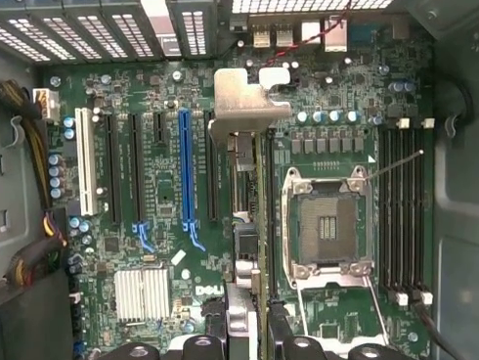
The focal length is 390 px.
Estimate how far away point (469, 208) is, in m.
0.283
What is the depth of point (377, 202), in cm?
32.3
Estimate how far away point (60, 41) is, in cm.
25.9
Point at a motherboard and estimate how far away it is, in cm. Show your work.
Position in the image: (316, 202)
Edge pixels: (51, 192), (431, 191)
Apparent size = √((431 − 51)² + (192 − 191)²) = 380 px
True size ≈ 31.6 cm
Distance = focal length × true size ÷ apparent size = 390 × 31.6 ÷ 380 = 32.4 cm
